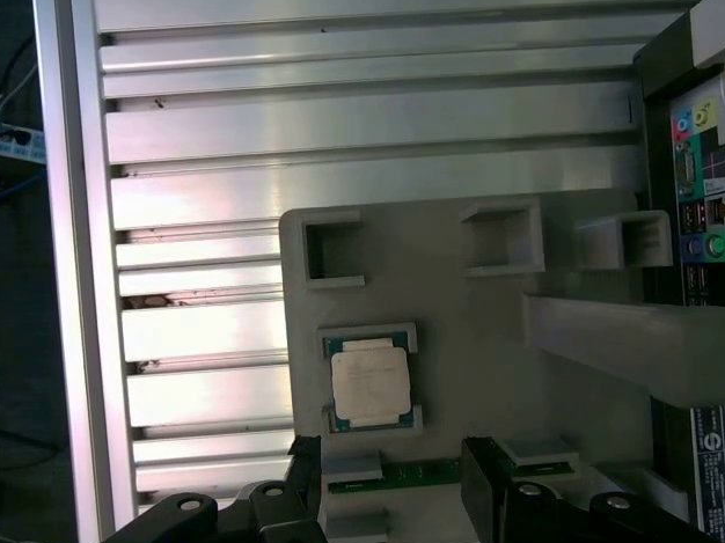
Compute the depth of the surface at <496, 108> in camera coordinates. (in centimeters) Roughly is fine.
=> approx. 28 cm
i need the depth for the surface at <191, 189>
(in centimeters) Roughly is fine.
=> approx. 28 cm
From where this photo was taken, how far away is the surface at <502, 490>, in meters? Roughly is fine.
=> approx. 0.11 m
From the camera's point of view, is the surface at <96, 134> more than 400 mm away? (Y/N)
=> N
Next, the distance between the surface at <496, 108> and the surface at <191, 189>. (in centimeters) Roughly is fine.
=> approx. 19 cm
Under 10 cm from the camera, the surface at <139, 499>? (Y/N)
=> N
